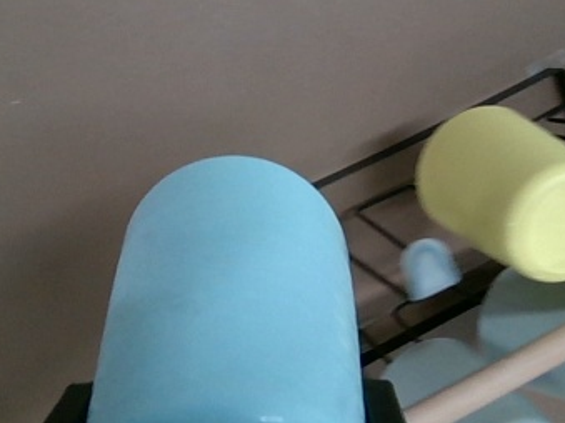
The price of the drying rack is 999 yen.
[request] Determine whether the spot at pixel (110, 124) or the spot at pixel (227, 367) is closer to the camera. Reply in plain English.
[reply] Between the spot at pixel (110, 124) and the spot at pixel (227, 367), the lens is nearest to the spot at pixel (227, 367).
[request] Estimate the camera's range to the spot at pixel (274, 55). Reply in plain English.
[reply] The camera sees the spot at pixel (274, 55) at a depth of 15.7 in.
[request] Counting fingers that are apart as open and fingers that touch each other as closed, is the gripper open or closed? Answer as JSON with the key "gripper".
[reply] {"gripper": "open"}
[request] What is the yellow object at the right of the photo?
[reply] A cup
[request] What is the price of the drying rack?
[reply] 999 yen
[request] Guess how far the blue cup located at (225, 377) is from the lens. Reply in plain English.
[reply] The depth of the blue cup located at (225, 377) is 4.7 in.
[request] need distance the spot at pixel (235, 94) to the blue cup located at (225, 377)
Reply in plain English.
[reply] The distance from the spot at pixel (235, 94) to the blue cup located at (225, 377) is 11.7 in.
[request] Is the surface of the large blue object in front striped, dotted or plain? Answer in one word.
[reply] Plain
